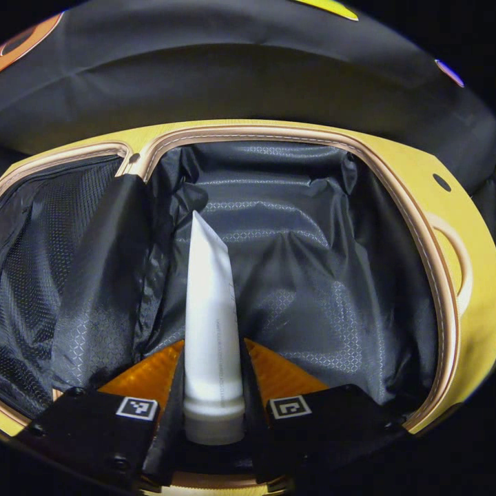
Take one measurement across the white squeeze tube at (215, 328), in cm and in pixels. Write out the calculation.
Actual size ≈ 3.1 cm
Edges: (184, 328), (238, 328)
Size in the image = 238 − 184 = 54 px
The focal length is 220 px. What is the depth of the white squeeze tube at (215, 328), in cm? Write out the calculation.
Depth = focal length × actual size / size in the image = 220 × 3.1 / 54 = 12.6 cm
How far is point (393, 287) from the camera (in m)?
0.126
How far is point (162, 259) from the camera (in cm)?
16.6
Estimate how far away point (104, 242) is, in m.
0.116
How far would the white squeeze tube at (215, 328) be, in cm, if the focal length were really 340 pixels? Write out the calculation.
Depth = focal length × actual size / size in the image = 340 × 3.1 / 54 = 19.5 cm
